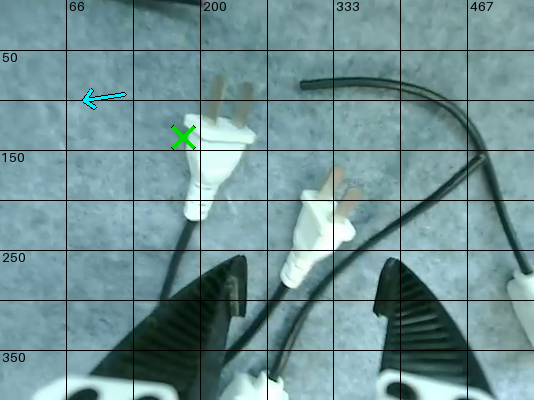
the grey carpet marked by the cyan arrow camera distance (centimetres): 13.9
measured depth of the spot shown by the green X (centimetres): 14.3
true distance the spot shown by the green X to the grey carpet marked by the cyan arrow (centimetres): 3.7
